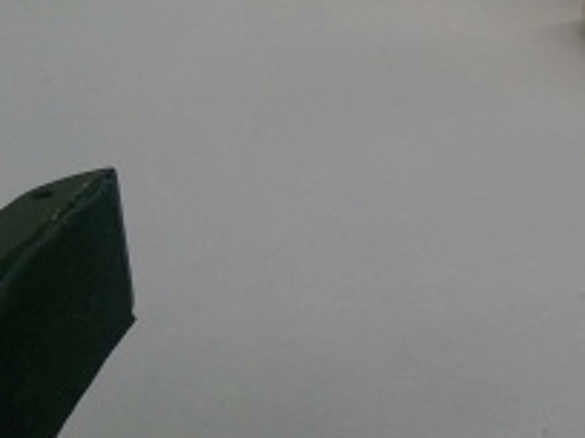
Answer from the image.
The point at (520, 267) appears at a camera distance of 7.8 in.
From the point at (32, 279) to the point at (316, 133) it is 7.6 in.
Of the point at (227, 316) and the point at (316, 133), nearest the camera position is the point at (227, 316).
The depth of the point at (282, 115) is 10.5 in.
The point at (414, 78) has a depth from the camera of 11.8 in.
